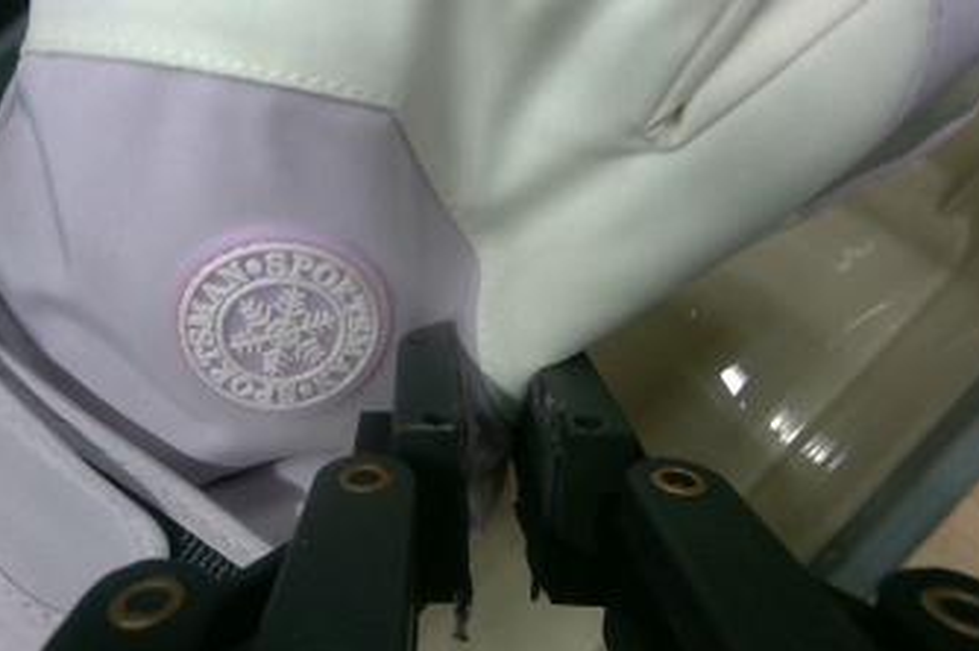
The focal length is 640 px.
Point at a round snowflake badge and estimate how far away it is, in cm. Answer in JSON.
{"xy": [282, 309], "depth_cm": 8.6}
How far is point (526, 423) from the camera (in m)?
0.092
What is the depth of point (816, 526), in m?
0.152
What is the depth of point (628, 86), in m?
0.075
